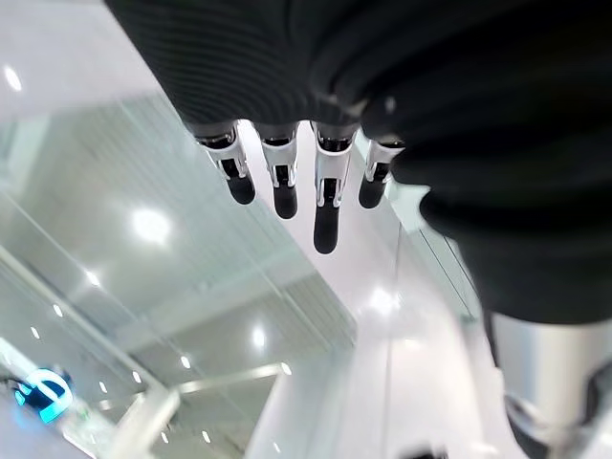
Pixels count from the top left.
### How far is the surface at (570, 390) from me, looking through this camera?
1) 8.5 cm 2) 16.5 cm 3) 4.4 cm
1)

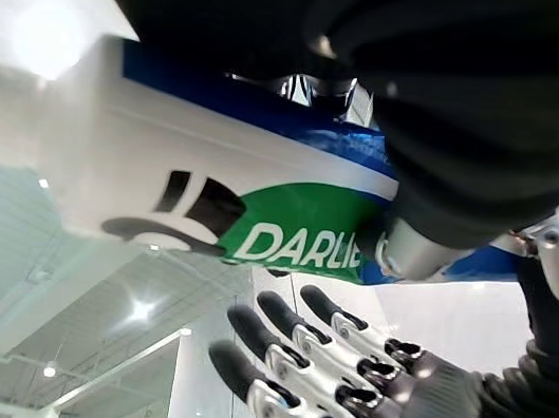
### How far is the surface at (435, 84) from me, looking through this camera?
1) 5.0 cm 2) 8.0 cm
1)

